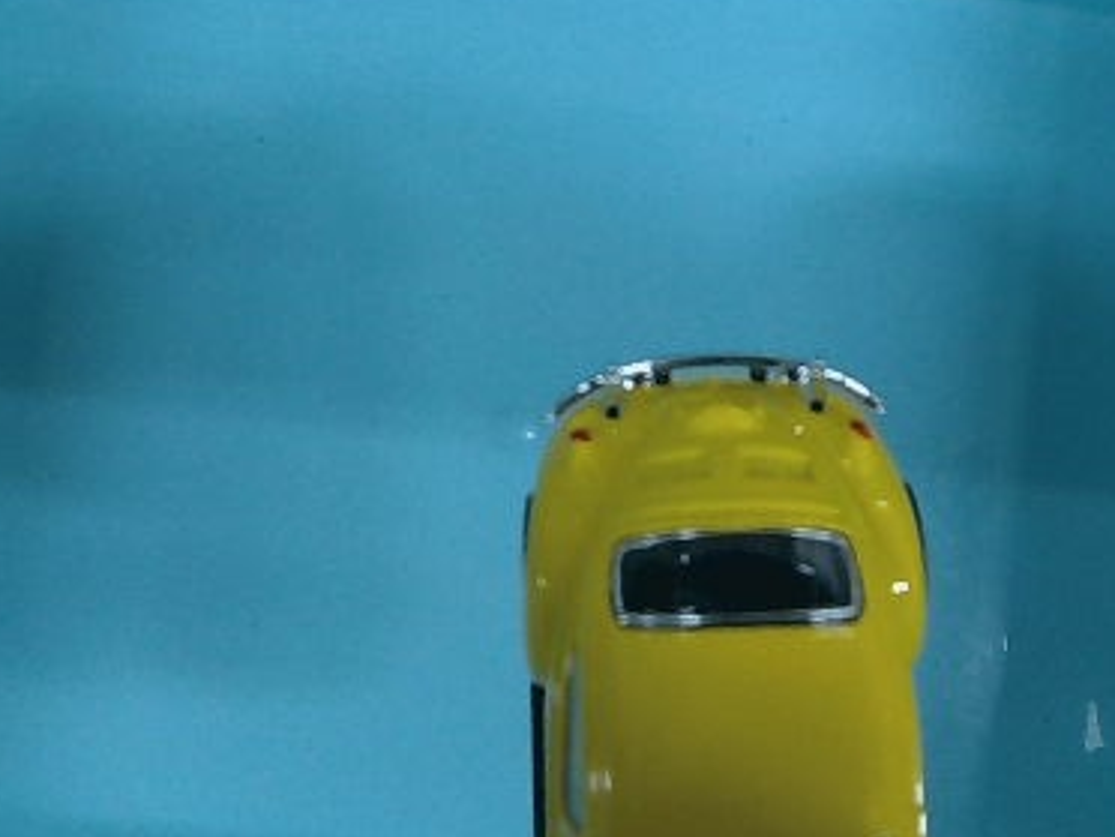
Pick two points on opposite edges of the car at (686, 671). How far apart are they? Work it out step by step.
True size: about 4.0 cm
Edges: (532, 673), (913, 669)
Apparent size = sqrt((913 - 532)^2 + (673 - 669)^2) = 381 px
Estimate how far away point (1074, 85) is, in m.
0.31
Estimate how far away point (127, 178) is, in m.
0.29
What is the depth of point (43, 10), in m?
0.29
